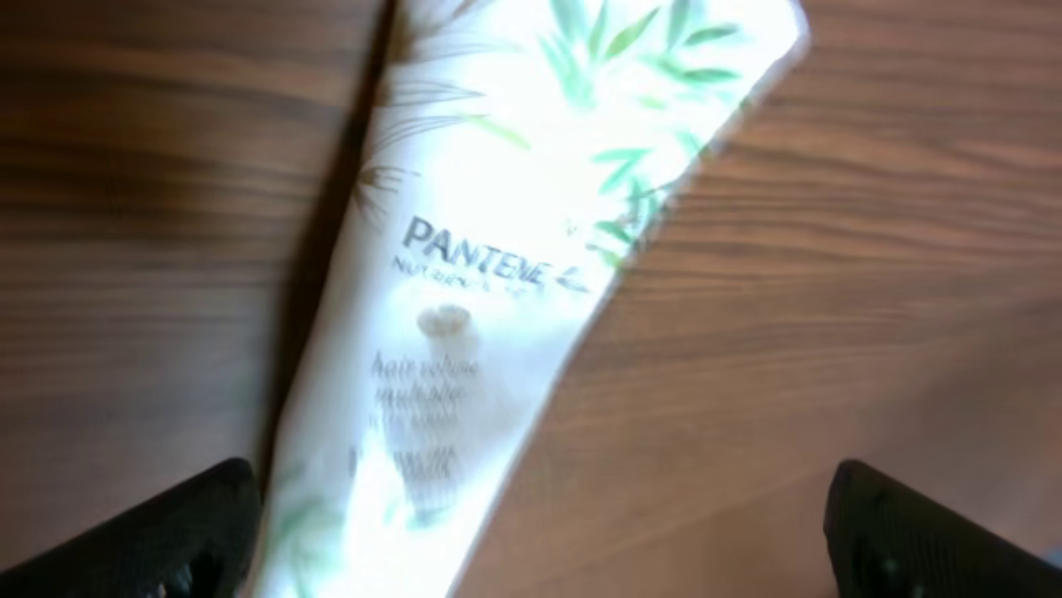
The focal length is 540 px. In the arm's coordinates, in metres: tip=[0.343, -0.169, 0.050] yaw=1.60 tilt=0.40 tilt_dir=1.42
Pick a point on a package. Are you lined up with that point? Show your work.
Package: pixel (555, 102)
Spot straight below the gripper: (442, 321)
Offset right in the image ≈ 0.024 m
Offset up in the image ≈ 0.057 m
Image right, in the arm's axes = (cos(yaw), sin(yaw)) = (cos(1.60), sin(1.60)) = (-0.029, 1.000)
Image up, in the arm's axes = (-sin(yaw), cos(yaw)) = (-1.000, -0.029)
Move = offset right × image right + offset up × image up = 0.024 × (-0.029, 1.000) + 0.057 × (-1.000, -0.029) = (-0.058, 0.022) m
Goal = tip + move = (0.343, -0.169) + (-0.058, 0.022) = (0.285, -0.147) m
Length of the move = √((-0.058)² + 0.022²) = 0.062 m
Lined up (within 0.02 m)? 0.062 ≥ 0.02, so no
